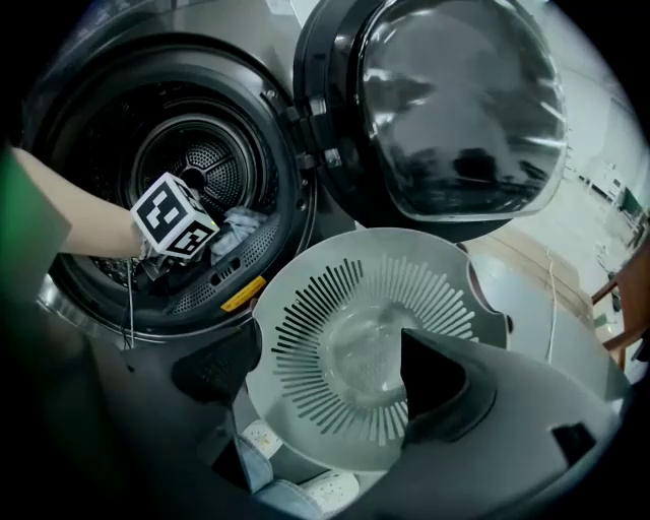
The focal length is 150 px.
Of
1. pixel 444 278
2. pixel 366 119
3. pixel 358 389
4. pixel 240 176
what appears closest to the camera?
pixel 366 119

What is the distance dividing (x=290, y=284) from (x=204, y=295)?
6.75 inches

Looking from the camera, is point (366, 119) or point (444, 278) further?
point (444, 278)

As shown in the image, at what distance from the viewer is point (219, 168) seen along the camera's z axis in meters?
0.467

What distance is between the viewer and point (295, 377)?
24.4cm

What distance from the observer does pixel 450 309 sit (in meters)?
0.228

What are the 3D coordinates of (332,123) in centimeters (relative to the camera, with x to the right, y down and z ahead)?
(0.8, -15.1, 14.0)

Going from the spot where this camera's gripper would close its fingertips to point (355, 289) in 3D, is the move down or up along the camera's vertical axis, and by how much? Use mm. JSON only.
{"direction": "down", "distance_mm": 36}

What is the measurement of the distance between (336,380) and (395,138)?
497 millimetres

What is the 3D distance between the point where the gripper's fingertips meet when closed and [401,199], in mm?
168

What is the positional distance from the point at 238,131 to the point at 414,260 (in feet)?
2.234

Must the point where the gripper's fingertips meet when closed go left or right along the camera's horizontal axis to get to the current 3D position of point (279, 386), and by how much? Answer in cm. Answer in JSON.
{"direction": "left", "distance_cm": 6.6}

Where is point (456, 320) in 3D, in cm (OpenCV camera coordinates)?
(23.1, 11.1, 20.9)

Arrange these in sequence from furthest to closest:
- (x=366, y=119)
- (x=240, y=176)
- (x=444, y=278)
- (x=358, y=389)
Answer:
(x=240, y=176)
(x=358, y=389)
(x=444, y=278)
(x=366, y=119)

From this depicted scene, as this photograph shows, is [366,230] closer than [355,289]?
Yes

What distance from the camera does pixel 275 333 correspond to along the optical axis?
0.845 ft

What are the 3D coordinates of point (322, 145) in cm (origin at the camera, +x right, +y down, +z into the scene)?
(-0.4, -14.1, 16.9)

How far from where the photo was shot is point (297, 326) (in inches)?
12.45

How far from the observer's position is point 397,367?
1.090 ft

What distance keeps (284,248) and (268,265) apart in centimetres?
4.6

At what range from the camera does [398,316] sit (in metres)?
0.405

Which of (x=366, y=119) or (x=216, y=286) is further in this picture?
(x=216, y=286)

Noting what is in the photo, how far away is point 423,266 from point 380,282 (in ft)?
0.427

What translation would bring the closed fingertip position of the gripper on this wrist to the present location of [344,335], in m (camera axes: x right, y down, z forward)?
(0.065, 0.182, 0.319)

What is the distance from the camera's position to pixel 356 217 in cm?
25.0

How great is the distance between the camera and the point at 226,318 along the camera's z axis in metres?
0.271

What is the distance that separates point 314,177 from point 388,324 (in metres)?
0.425
